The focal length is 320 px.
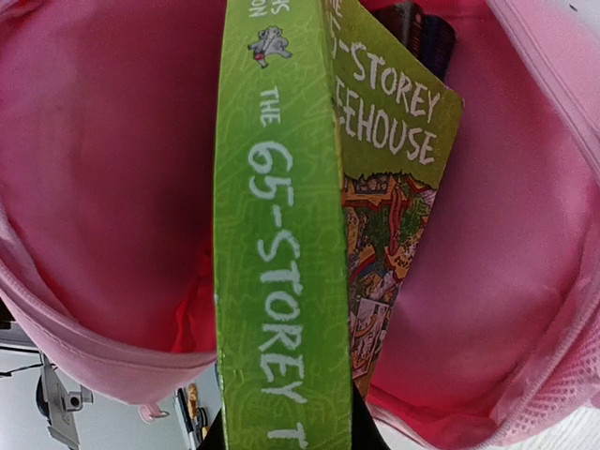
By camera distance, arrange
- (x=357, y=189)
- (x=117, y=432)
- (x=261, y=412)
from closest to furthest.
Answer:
(x=261, y=412)
(x=357, y=189)
(x=117, y=432)

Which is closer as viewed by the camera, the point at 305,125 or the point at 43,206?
the point at 305,125

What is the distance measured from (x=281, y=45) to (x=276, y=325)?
0.057 meters

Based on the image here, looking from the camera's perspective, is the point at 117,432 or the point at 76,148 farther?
the point at 117,432

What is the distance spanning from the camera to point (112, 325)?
0.435 feet

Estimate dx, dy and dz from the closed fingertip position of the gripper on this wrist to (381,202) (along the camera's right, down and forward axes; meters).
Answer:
(0.033, -0.061, 0.024)

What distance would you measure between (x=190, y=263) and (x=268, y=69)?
12.5 centimetres

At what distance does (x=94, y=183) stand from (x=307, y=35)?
118mm

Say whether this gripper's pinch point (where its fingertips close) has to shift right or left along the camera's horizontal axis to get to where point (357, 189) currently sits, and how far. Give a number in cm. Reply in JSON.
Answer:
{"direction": "right", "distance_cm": 2.2}

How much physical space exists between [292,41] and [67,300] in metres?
0.139

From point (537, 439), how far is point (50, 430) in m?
0.763

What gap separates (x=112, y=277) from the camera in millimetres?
135

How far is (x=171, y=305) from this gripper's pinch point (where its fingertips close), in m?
0.090

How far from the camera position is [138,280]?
145 mm

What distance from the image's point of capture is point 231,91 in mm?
62

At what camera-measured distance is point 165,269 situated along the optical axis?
0.155 meters

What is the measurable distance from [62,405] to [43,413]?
117 mm

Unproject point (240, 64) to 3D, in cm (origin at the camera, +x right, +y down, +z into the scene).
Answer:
(-1.1, -3.4, 6.2)

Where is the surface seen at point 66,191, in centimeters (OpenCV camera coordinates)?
(-10.3, -1.5, 12.1)

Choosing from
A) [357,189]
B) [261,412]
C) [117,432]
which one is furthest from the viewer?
[117,432]

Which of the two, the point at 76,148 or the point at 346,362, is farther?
the point at 76,148

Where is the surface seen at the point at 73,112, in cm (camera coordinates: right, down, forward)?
(-10.1, -5.2, 11.8)

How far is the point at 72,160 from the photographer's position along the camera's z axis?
0.121 metres

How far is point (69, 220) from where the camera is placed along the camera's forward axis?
124 mm

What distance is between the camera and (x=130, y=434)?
789mm

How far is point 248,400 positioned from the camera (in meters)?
0.053

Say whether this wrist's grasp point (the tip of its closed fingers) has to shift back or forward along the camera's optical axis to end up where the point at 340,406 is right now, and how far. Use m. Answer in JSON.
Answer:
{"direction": "back", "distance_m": 0.041}
